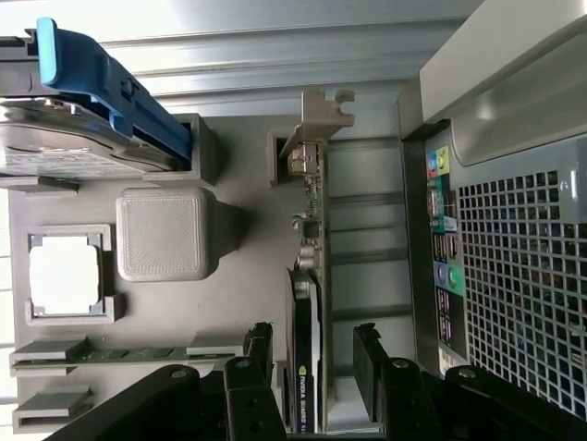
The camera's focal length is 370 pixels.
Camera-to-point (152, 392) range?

Approximately 87 mm.

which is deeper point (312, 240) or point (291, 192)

Point (291, 192).

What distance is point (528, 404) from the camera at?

Approximately 83 mm.

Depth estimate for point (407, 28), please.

Approximately 255 mm.

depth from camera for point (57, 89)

Approximately 93 mm.

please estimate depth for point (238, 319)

Approximately 249 mm.

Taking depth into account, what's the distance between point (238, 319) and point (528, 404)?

Approximately 192 mm.

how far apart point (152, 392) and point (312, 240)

Approximately 111 mm.

